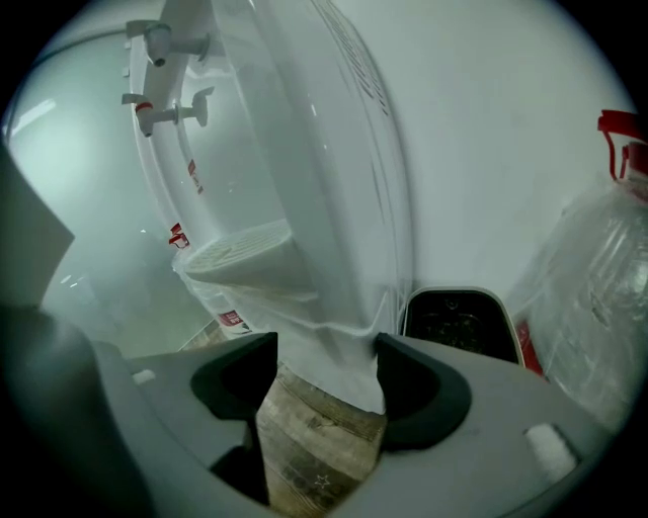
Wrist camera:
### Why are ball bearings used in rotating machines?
They reduce friction between moving parts so that shafts can turn smoothly.

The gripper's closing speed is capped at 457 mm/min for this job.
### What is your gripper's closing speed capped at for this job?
457 mm/min

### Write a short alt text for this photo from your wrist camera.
A gripper with black fingertips reaches toward a white fixture with two taps, with a dark bin and a clear plastic container nearby.

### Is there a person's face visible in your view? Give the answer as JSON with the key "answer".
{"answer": "no"}

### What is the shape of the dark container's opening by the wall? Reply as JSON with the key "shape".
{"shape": "rounded rectangle"}

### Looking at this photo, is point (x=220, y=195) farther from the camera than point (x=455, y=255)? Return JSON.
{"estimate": false}

